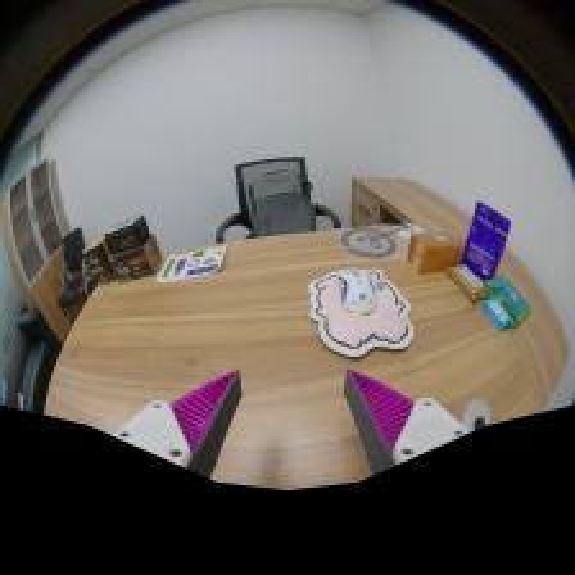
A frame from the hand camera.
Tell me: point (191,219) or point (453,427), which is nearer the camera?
Point (453,427).
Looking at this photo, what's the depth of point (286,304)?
43.9 cm.
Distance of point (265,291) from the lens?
47.6 cm.
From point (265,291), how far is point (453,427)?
43.5 cm.
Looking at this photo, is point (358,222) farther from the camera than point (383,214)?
Yes.
